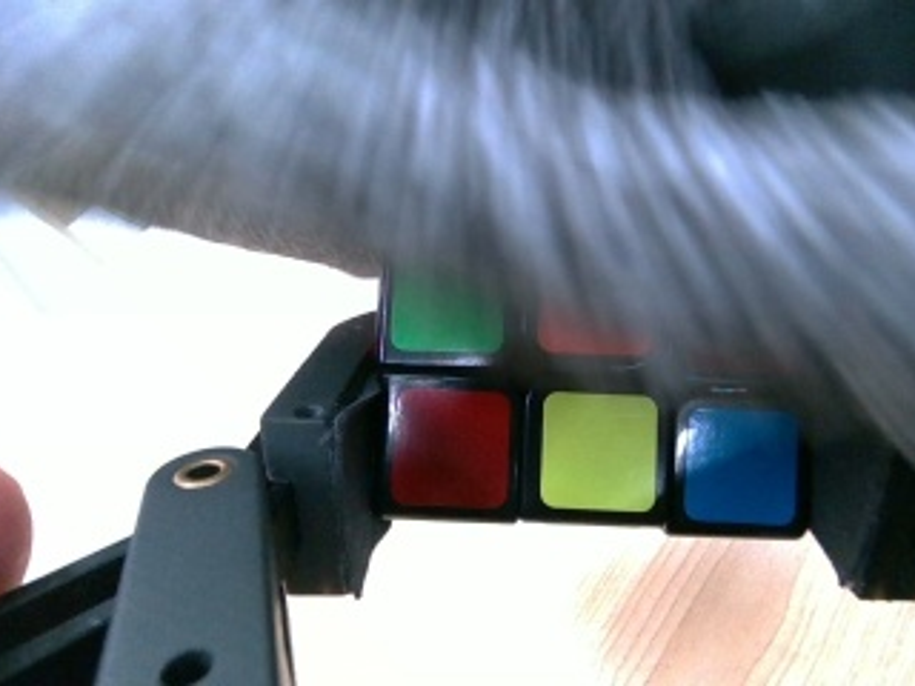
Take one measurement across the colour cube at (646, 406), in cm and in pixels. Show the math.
Physical span ≈ 5.4 cm
Opposite edges: (386, 391), (795, 415)
Apparent span = sqrt((795 - 386)^2 + (415 - 391)^2) = 410 px
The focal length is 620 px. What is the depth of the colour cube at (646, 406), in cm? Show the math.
Depth = focal length * physical span / apparent span = 620 * 5.4 / 410 = 8.2 cm
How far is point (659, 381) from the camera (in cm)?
8.1
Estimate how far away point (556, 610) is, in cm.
19.4
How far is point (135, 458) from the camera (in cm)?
30.5
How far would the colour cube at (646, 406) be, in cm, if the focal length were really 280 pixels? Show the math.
Depth = focal length * physical span / apparent span = 280 * 5.4 / 410 = 3.7 cm
